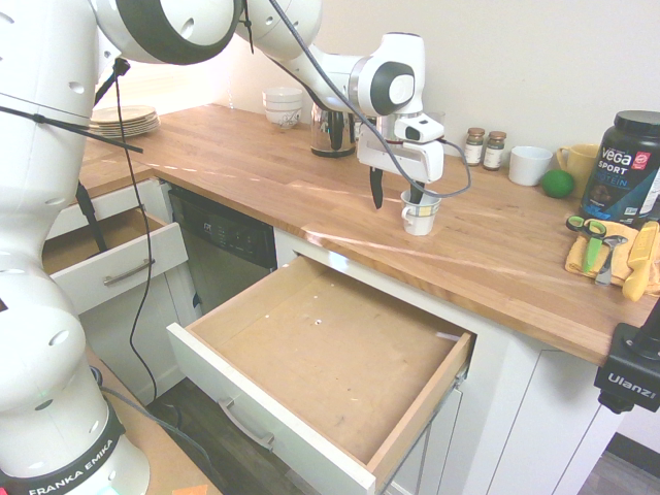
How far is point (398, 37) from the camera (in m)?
0.674
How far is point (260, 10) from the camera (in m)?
0.444
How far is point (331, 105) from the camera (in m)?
0.718
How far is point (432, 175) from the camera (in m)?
0.748
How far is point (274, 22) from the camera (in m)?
0.465
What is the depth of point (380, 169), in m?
0.856
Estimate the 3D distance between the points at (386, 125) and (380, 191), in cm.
16.6
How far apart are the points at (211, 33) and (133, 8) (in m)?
0.061
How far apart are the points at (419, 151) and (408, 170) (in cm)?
4.8
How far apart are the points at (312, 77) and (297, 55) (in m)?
0.165
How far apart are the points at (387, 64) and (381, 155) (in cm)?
21.4
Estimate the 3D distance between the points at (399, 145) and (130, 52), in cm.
51.6
